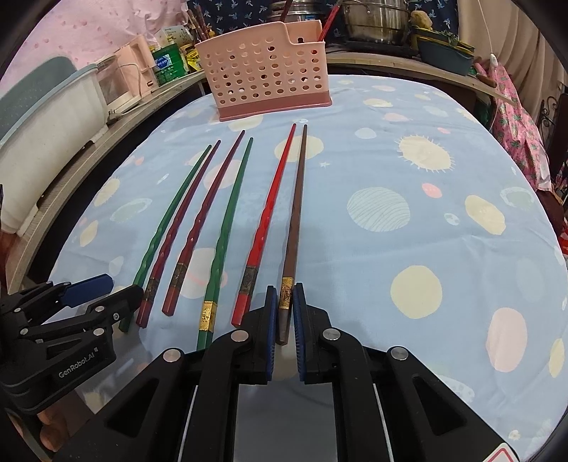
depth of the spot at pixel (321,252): 14.3 centimeters
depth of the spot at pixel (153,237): 18.0 centimeters
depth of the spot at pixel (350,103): 28.3 centimeters
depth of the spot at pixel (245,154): 22.7 centimeters
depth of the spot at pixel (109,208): 24.0 centimeters
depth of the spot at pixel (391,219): 14.8 centimeters
